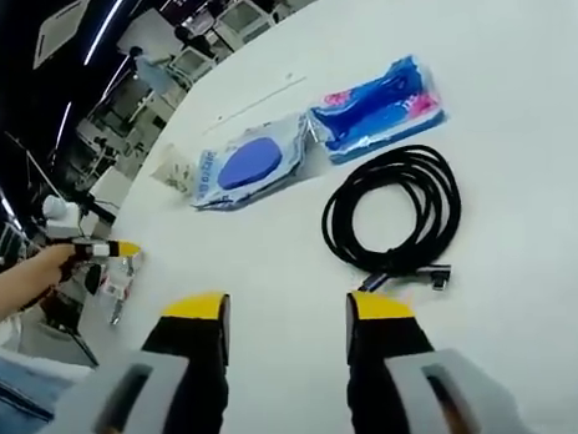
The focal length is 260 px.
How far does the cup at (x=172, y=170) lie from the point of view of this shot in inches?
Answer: Approx. 16 inches.
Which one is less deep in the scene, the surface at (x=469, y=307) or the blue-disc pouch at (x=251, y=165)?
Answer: The surface at (x=469, y=307).
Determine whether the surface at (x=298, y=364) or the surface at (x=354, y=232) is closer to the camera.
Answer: The surface at (x=298, y=364).
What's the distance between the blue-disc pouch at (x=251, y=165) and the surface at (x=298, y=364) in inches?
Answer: Approx. 10 inches.
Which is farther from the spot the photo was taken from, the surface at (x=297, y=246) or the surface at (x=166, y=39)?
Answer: The surface at (x=166, y=39).
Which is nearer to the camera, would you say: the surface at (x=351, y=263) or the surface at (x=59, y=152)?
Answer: The surface at (x=351, y=263).
